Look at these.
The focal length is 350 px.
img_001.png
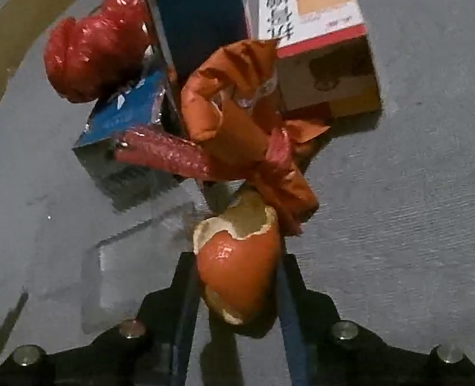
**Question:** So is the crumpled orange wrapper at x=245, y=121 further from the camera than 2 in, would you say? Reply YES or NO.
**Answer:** YES.

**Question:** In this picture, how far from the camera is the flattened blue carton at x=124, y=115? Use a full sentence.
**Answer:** Measured from the camera, the flattened blue carton at x=124, y=115 is 6.7 in away.

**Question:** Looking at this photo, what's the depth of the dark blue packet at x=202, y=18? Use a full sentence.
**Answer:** The dark blue packet at x=202, y=18 sits 4.6 in from the camera.

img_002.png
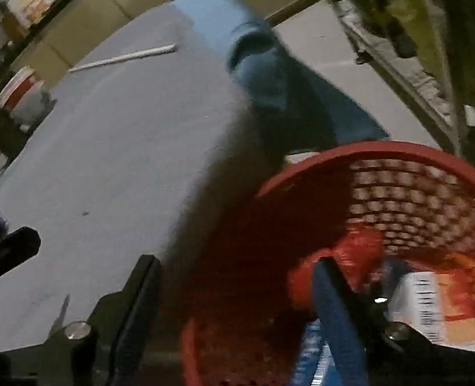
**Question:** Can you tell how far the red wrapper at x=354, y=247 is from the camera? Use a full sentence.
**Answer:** The red wrapper at x=354, y=247 is at a depth of 10.5 in.

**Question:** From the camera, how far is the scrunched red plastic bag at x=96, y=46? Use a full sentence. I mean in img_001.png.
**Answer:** The depth of the scrunched red plastic bag at x=96, y=46 is 6.6 in.

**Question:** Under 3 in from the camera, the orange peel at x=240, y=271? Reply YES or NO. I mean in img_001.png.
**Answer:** NO.

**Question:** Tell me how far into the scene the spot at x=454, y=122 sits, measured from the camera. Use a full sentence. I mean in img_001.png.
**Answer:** The camera sees the spot at x=454, y=122 at a depth of 5.0 in.

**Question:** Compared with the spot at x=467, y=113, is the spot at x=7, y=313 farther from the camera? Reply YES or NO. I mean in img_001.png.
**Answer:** YES.

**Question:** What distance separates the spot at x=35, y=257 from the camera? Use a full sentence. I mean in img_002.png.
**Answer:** From where the picture was taken, the spot at x=35, y=257 is about 13.3 in away.

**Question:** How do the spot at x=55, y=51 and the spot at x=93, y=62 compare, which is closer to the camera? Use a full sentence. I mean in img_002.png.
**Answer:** Between the spot at x=93, y=62 and the spot at x=55, y=51, the nearer to the camera turns out to be the spot at x=93, y=62.

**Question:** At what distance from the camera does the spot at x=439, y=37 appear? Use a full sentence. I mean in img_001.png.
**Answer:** In camera coordinates, the spot at x=439, y=37 has a depth of 5.8 in.

